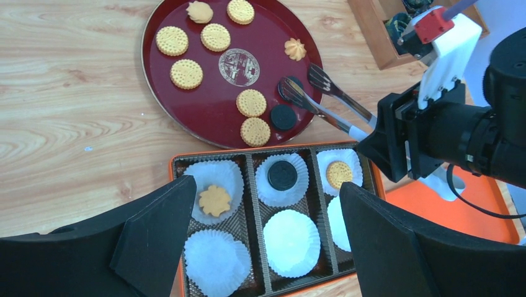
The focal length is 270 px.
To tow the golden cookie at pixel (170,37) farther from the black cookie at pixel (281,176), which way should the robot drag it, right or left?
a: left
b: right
a
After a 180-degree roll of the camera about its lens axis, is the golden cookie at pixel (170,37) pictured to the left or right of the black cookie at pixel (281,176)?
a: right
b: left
a
